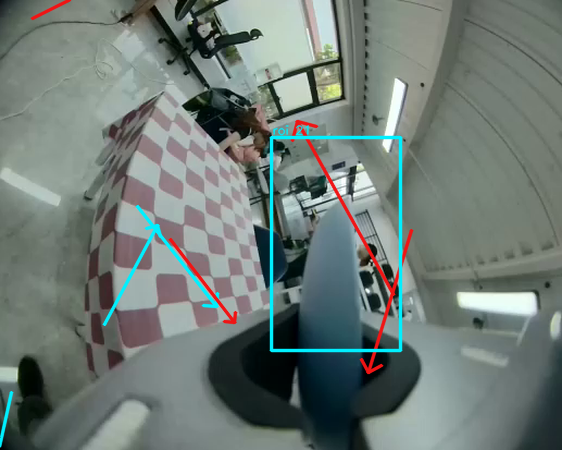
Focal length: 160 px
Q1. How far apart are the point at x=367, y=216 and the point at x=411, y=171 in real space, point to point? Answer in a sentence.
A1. Between the point at x=367, y=216 and the point at x=411, y=171, the distance is 454 cm.

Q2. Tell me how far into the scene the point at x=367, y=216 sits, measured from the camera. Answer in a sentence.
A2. From the lens, the point at x=367, y=216 is about 654 cm away.

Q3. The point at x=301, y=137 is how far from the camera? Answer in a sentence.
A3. The point at x=301, y=137 sits 341 cm from the camera.

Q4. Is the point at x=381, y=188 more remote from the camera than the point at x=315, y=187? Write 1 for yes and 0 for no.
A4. 0

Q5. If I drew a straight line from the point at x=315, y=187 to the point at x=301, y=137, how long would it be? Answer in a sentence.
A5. The 3D distance between the point at x=315, y=187 and the point at x=301, y=137 comes to 222 cm.

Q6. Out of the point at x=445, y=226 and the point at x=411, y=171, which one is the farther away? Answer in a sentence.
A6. In this photo, of the point at x=445, y=226 and the point at x=411, y=171, the more distant one is the point at x=411, y=171.

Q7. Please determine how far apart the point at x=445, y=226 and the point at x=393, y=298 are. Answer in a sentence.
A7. As the crow flies, the point at x=445, y=226 to the point at x=393, y=298 is 156 cm.

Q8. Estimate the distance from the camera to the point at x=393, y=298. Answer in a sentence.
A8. The point at x=393, y=298 has a depth from the camera of 243 cm.

